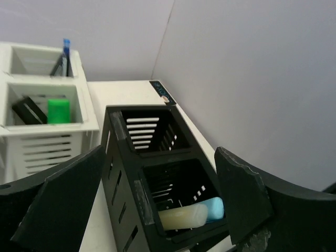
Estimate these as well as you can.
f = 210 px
The blue pen at <65, 53>: still ahead of the fingertips after they advance 12cm in the direction they face? True or false?
True
how far left or right do the fingers have to go to be in line with the green block at <57, 110>
Use a full sentence.
The TCP must translate sideways to align with the green block at <57, 110>, by 13.4cm to the left.
Give the along-axis distance from the fingertip plane to the green block at <57, 110>. Use a full sentence.
In the pointing direction, the distance still to close between the jaws and the green block at <57, 110> is 10.0cm.
